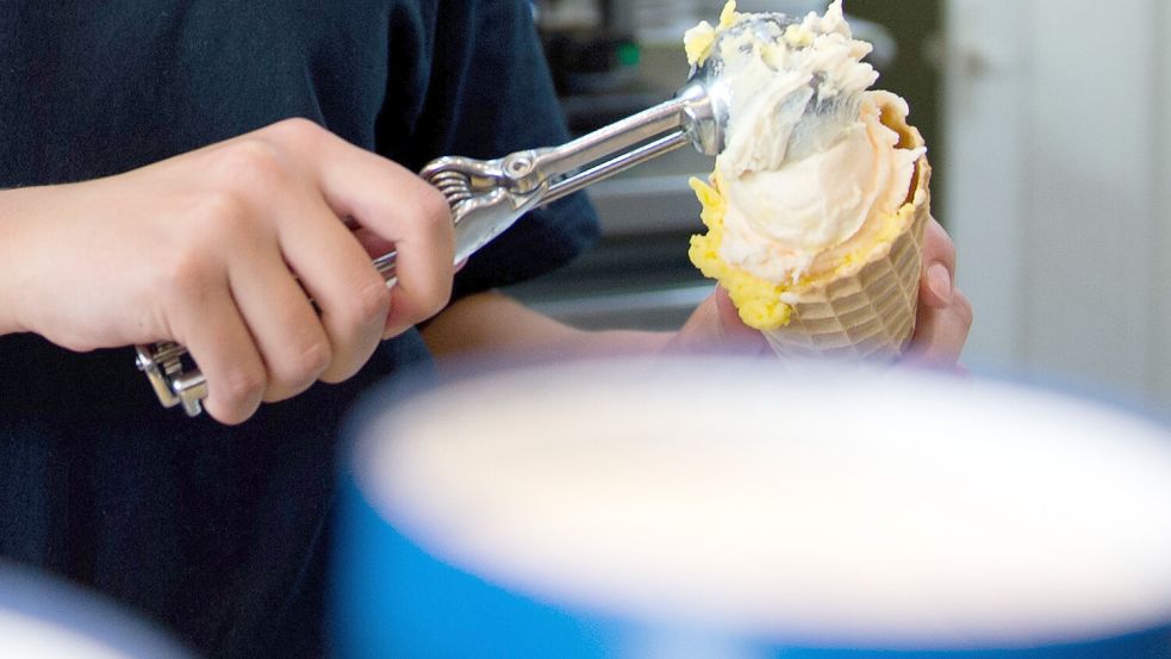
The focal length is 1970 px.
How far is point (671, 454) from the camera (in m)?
0.41
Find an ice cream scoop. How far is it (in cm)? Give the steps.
Location: (531, 181)
Edges: (150, 381), (789, 24)
Apparent span = sqrt((789 - 150)^2 + (381 - 24)^2) = 732 px
Actual span: about 20.0 cm
Distance from the camera = focal length * actual span / apparent span = 1970 * 20.0 / 732 = 53.8 cm
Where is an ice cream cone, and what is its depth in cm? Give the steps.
Location: (839, 279)
Edges: (746, 322), (929, 215)
Apparent span = sqrt((929 - 746)^2 + (322 - 215)^2) = 212 px
Actual span: about 6.4 cm
Distance from the camera = focal length * actual span / apparent span = 1970 * 6.4 / 212 = 59.5 cm
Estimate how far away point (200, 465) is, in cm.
65.3
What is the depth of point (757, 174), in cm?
58.2
